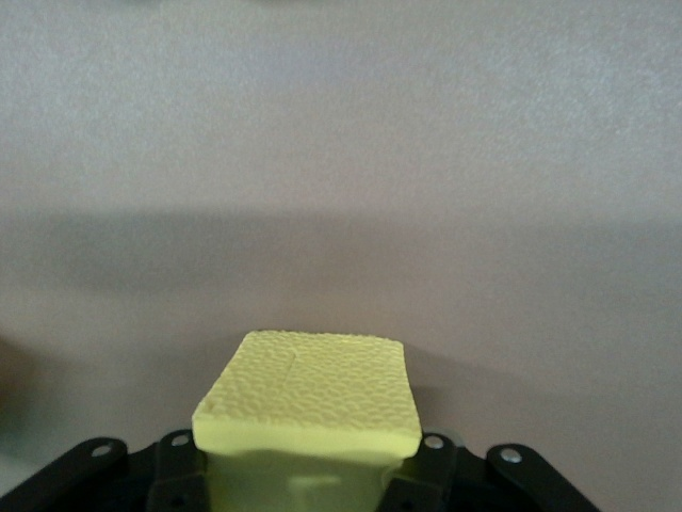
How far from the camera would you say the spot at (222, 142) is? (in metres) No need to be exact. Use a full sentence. The distance from the camera to the spot at (222, 142) is 0.14 m.
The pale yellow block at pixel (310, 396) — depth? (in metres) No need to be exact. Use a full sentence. Relative to the camera, the pale yellow block at pixel (310, 396) sits at a depth of 0.12 m.
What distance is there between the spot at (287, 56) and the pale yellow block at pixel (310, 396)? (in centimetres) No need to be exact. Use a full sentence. The Euclidean distance from the spot at (287, 56) to the pale yellow block at pixel (310, 396) measures 11 cm.
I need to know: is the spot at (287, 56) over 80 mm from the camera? yes
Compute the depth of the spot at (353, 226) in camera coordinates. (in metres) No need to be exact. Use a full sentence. Along the camera's viewing axis, the spot at (353, 226) is 0.15 m out.
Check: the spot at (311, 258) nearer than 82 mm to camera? no
